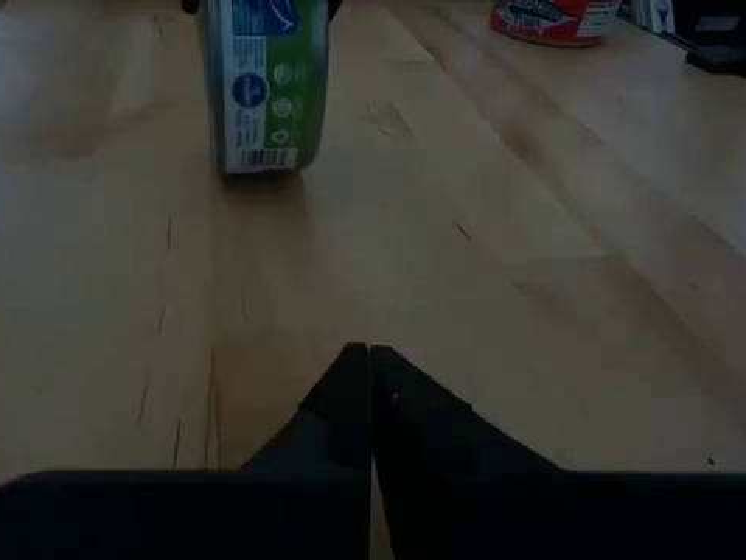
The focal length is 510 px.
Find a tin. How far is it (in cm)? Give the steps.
Pixel: (263, 86)
Endpoints: (207, 87), (327, 87)
Size in pixels = 327 - 207 = 120 px
Actual size ~ 3.9 cm
Depth = focal length * actual size / size in pixels = 510 * 3.9 / 120 = 16.6 cm
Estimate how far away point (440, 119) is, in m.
0.25
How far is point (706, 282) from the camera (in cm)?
16.5
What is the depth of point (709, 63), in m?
0.32
